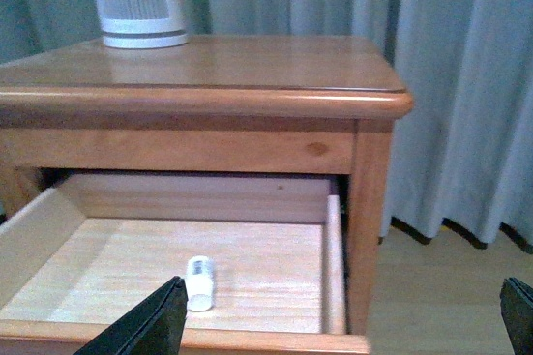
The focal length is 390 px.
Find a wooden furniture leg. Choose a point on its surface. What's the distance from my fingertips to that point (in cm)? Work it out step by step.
Where the fingertips would meet: pixel (340, 292), depth ~ 10.0 cm
Wooden furniture leg: pixel (372, 140), depth ~ 40.0 cm
Forward = object depth - fingertip depth = 40.0 - 10.0 = 30.0 cm
Right of the fingertips ~ 5.7 cm
Down from the fingertips ~ -9.0 cm
Total distance = sqrt(forward**2 + right**2 + down**2) = sqrt(30.0**2 + 5.7**2 + (-9.0)**2) = 31.8 cm
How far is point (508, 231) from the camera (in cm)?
110.9
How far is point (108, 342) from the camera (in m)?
0.075
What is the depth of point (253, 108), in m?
0.379
